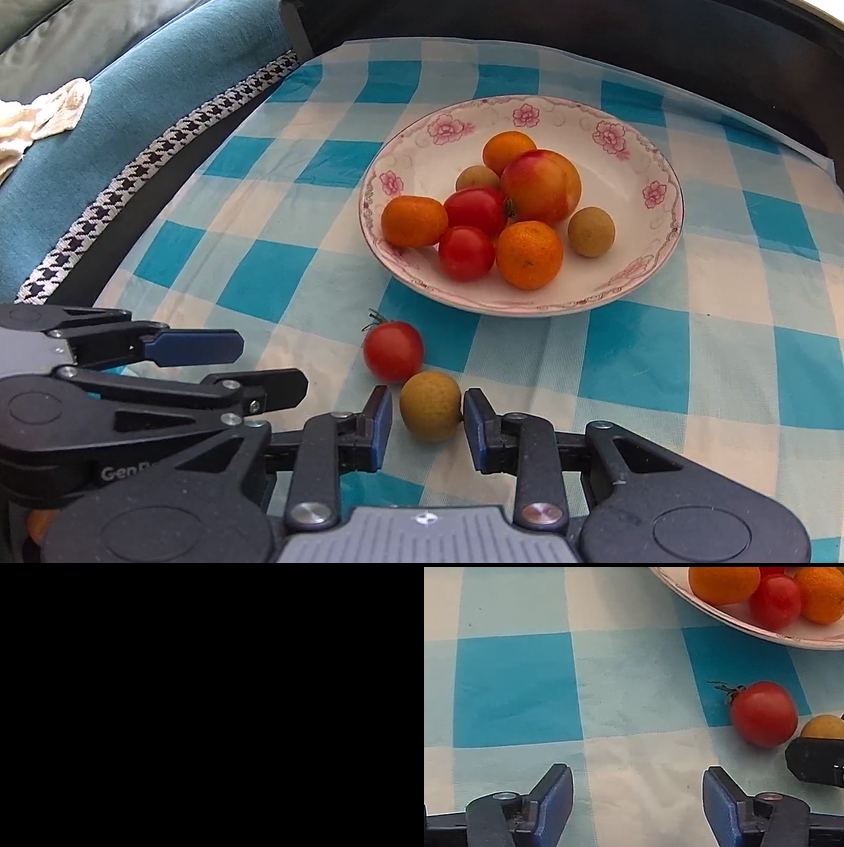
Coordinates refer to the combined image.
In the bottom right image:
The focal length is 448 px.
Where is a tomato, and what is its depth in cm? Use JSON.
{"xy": [763, 713], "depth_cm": 18.6}
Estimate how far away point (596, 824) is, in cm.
17.1
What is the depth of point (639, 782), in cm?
18.3
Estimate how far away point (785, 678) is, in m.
0.223
